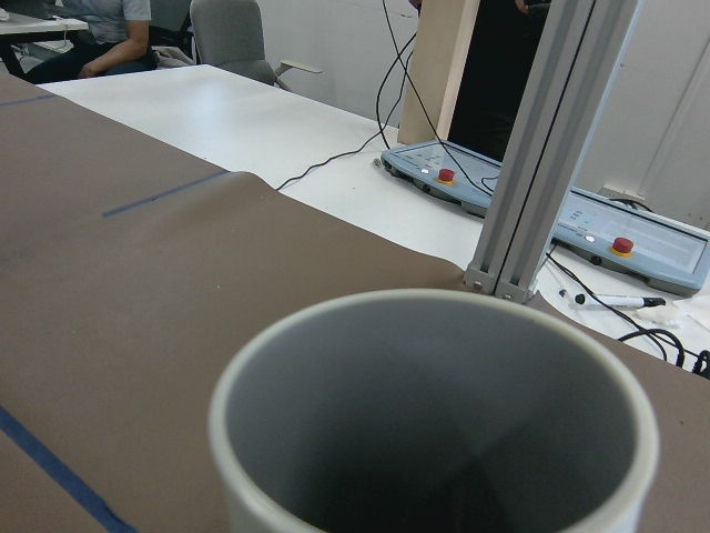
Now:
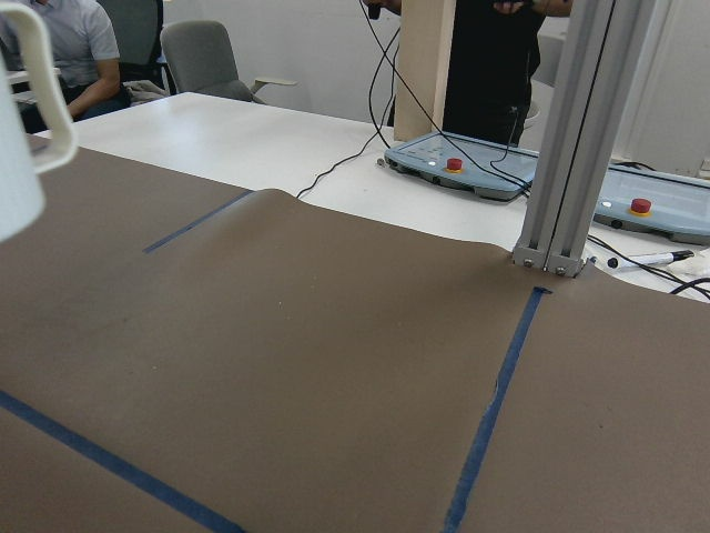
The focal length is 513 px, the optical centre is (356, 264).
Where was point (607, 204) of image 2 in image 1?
[590, 239]
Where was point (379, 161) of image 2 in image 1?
[376, 161]
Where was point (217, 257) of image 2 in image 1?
[173, 232]
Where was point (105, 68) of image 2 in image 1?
[135, 29]
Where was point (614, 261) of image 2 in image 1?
[581, 297]
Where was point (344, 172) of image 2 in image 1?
[338, 167]
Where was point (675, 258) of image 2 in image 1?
[645, 303]
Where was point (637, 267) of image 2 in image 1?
[603, 306]
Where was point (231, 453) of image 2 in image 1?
[119, 428]
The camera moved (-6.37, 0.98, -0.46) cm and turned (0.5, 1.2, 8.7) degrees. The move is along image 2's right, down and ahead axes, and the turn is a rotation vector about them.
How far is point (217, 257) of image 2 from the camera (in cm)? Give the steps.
Same point in image 1: (173, 232)
Lens distortion: small
Without the rotation = (173, 232) rotated by (-0.5, -1.2, -8.7) degrees = (158, 265)
Disparity in x = 158 - 217 = -59 px
Pixels from centre = 158 - 356 = -198 px
Depth = (focal length * move right - pixels from centre * move ahead) / disparity = (513 * (-6.37) - (-198) * (-0.46)) / (-59) = (-3267.81 - 91.08) / (-59) = -3358.89 / (-59) = 56.9 cm
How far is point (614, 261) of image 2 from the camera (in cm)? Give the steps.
Same point in image 1: (581, 297)
Lens distortion: small
Without the rotation = (581, 297) rotated by (-0.5, -1.2, -8.7) degrees = (571, 268)
Disparity in x = 571 - 614 = -43 px
Pixels from centre = 571 - 356 = 215 px
Depth = (focal length * move right - pixels from centre * move ahead) / disparity = (513 * (-6.37) - 215 * (-0.46)) / (-43) = (-3267.81 - (-98.9)) / (-43) = -3168.91 / (-43) = 73.7 cm
